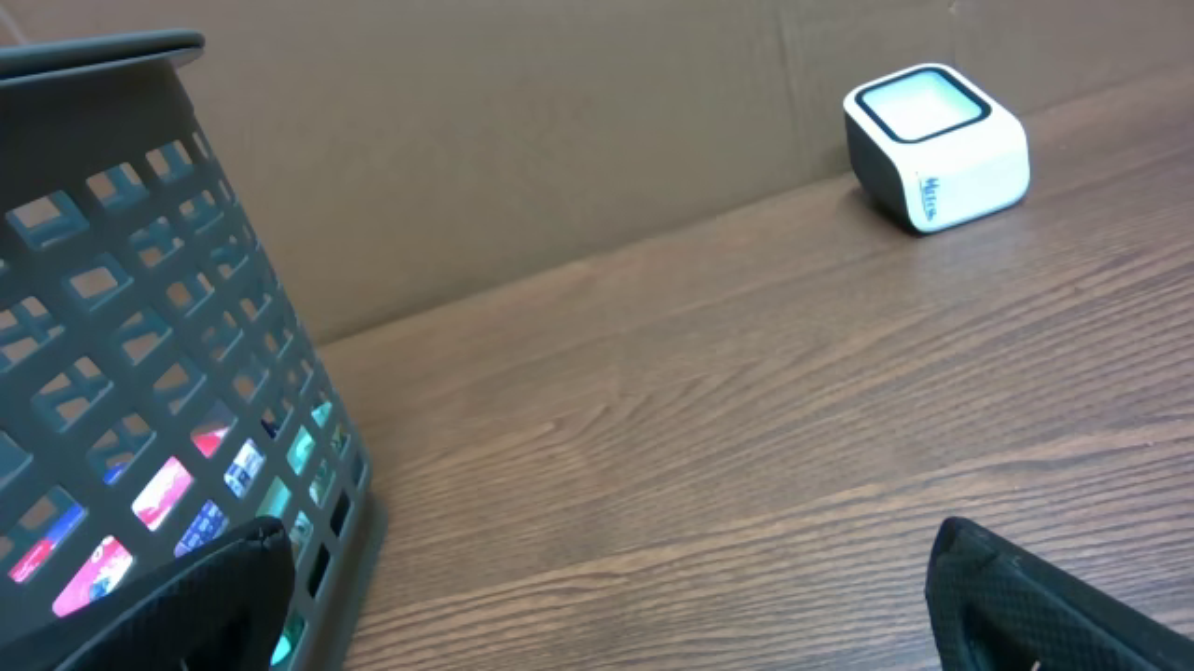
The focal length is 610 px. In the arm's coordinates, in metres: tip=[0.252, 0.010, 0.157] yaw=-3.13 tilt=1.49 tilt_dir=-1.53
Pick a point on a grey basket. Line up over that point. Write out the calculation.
Grey basket: at (180, 431)
Going straight down, the gripper lands: below the picture
Offset right in the picture ≈ -0.179 m
Offset up in the picture ≈ 0.117 m
Picture right, in the arm's axes = (cos(yaw), sin(yaw)) = (cos(-3.13), sin(-3.13)) = (-1.000, -0.012)
Picture up, in the arm's axes = (-sin(yaw), cos(yaw)) = (0.012, -1.000)
Move = offset right * picture right + offset up * picture up = -0.179 * (-1.000, -0.012) + 0.117 * (0.012, -1.000) = (0.180, -0.115) m
Goal = tip + move = (0.252, 0.010) + (0.180, -0.115) = (0.432, -0.105) m
Length of the move = sqrt(0.180^2 + (-0.115)^2) = 0.214 m
Already lined up (within 0.02 m)? 0.214 >= 0.02, so no
